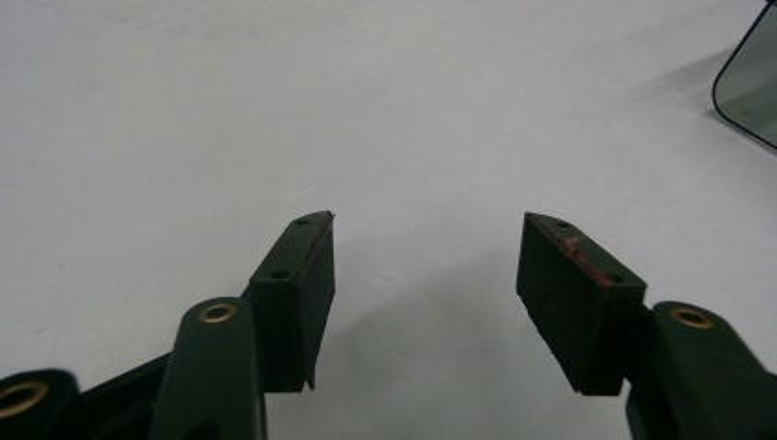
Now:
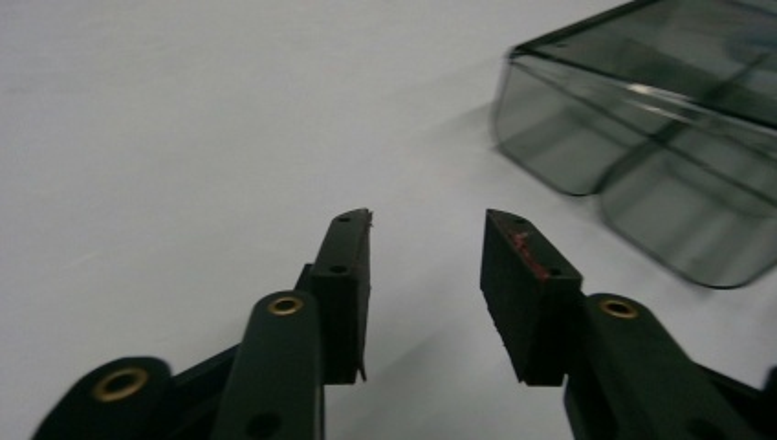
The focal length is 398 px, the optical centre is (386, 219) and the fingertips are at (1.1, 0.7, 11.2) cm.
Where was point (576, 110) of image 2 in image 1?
out of view
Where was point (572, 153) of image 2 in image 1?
out of view
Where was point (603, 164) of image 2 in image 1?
out of view
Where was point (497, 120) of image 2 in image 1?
[718, 79]
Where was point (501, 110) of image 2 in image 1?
[727, 67]
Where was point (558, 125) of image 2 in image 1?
out of view
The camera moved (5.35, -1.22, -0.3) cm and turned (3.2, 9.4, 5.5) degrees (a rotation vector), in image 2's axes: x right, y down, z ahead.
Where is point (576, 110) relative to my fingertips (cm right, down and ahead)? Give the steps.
Same point in image 1: out of view, so can't triangulate
Depth by eye ≈ 16.1 cm
Right of the camera = (x − centre x) × depth ÷ focal length = (576 − 386) × 16.1 ÷ 398 = 7.7 cm
Down from the camera = (y − centre y) × depth ÷ focal length = (110 − 219) × 16.1 ÷ 398 = -4.4 cm
From the fingertips = (right, down, depth) − fingertips = (7.7, -4.4, 16.1) − (1.1, 0.7, 11.2) = (6.6, -5.1, 4.9) cm
Would the fingertips close on that exact spot? no
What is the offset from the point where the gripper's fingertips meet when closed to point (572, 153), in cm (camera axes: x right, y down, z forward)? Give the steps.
Same point in image 1: out of view, so can't triangulate
Depth by eye ≈ 17.1 cm
Right of the camera = (x − centre x) × depth ÷ focal length = (572 − 386) × 17.1 ÷ 398 = 8.0 cm
Down from the camera = (y − centre y) × depth ÷ focal length = (153 − 219) × 17.1 ÷ 398 = -2.8 cm
From the fingertips = (right, down, depth) − fingertips = (8.0, -2.8, 17.1) − (1.1, 0.7, 11.2) = (6.9, -3.5, 5.9) cm
Would the fingertips close on that exact spot? no
